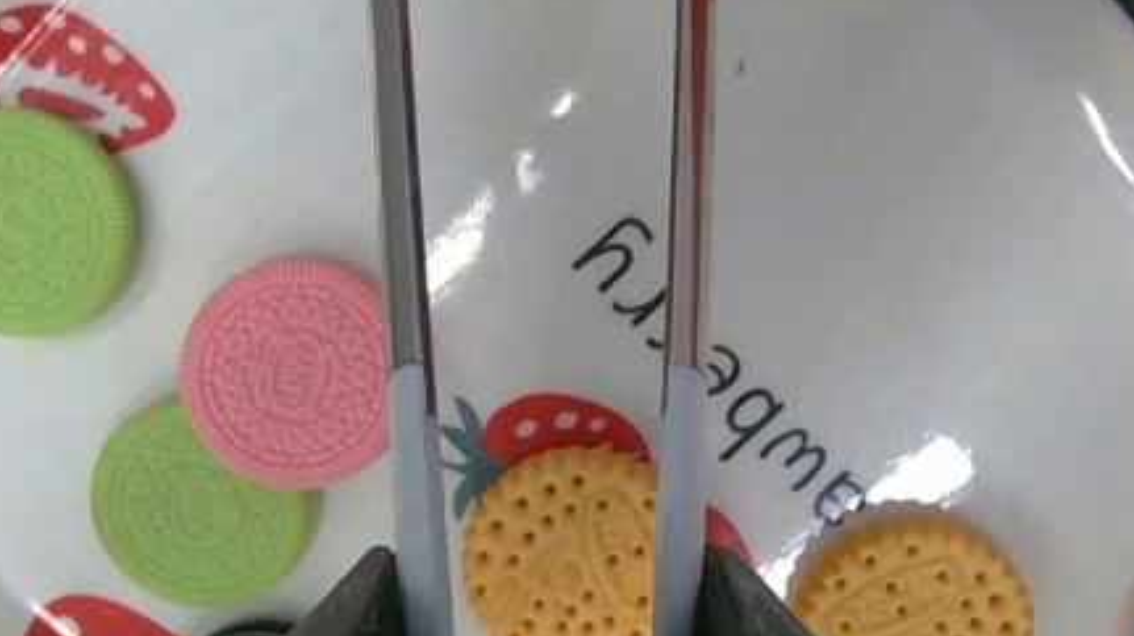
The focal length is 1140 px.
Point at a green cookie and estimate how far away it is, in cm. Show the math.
Location: (14, 190)
Opposite edges: (19, 109), (19, 335)
Size in pixels = 335 - 109 = 226 px
Actual size ≈ 4.3 cm
Depth = focal length · actual size / size in pixels = 1140 · 4.3 / 226 = 21.7 cm
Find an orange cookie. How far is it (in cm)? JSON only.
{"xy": [914, 597], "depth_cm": 22.8}
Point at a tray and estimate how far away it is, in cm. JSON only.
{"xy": [1069, 335], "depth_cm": 22.7}
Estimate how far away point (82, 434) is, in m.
0.232
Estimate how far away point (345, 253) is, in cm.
22.5
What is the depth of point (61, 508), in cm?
23.6
